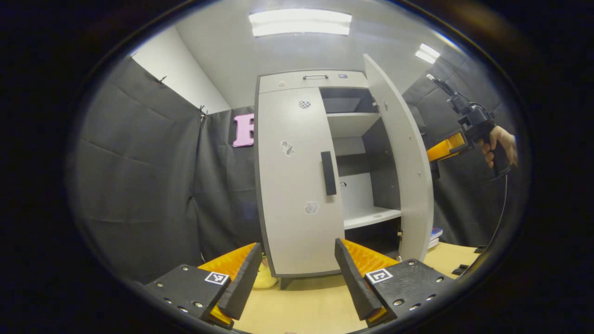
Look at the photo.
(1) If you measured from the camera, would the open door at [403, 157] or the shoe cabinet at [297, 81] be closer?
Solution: the open door
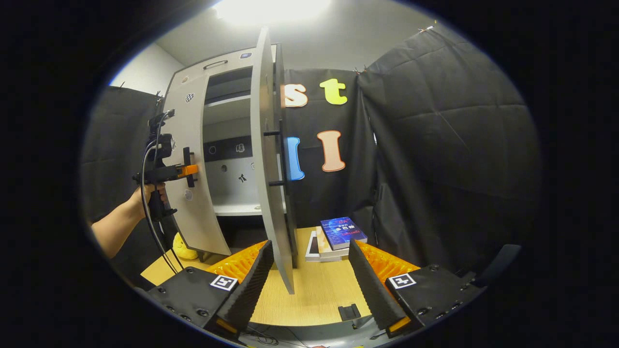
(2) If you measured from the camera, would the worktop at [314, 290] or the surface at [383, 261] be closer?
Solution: the surface at [383, 261]
